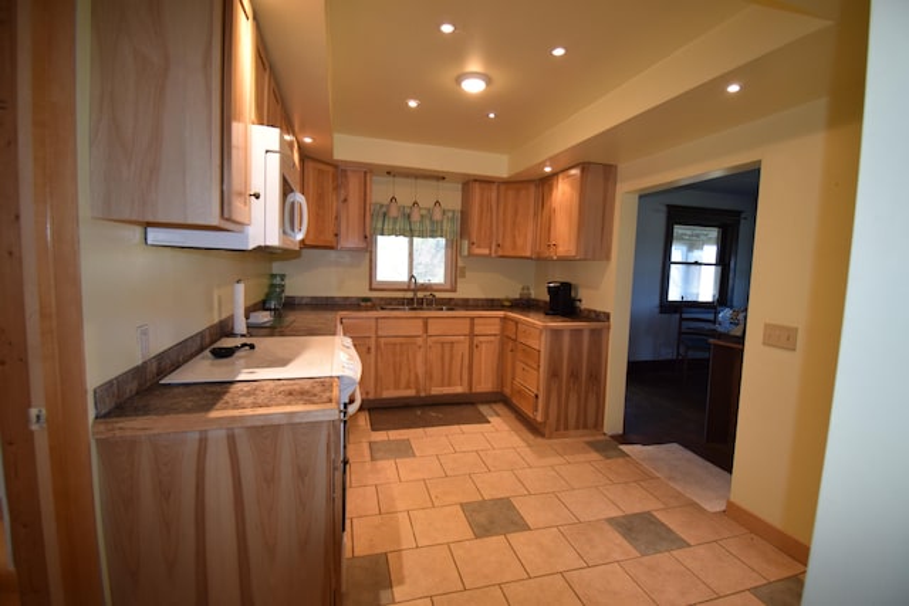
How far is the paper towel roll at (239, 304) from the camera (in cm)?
234.2
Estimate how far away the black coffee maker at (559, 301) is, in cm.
374.2
